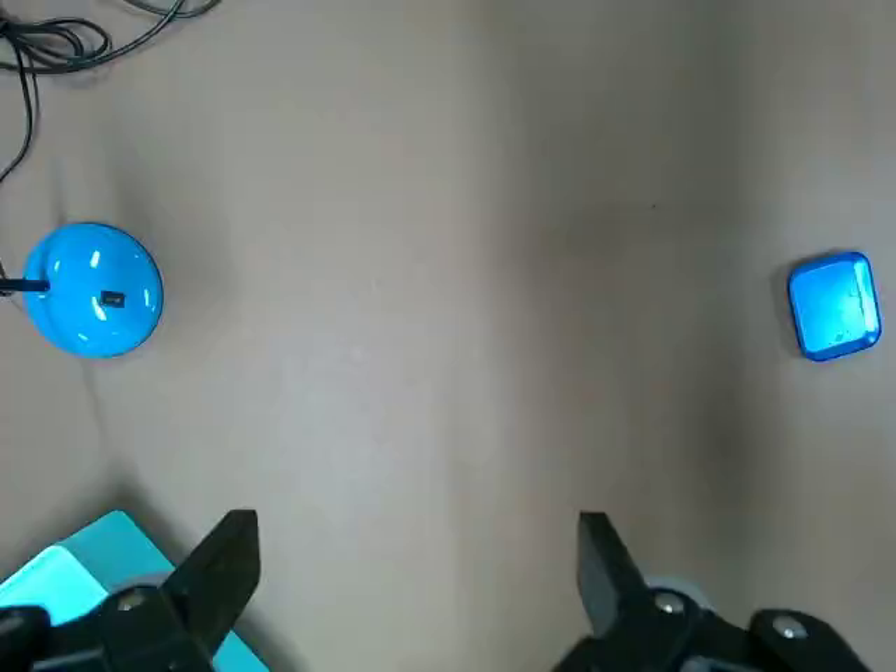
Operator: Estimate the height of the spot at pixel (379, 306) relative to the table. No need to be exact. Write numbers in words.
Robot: Zero centimetres.
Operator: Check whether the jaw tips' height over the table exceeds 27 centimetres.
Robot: Yes.
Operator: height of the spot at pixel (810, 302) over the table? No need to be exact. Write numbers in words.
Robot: Two centimetres.
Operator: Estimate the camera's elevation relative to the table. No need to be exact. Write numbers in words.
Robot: Fifty-eight centimetres.
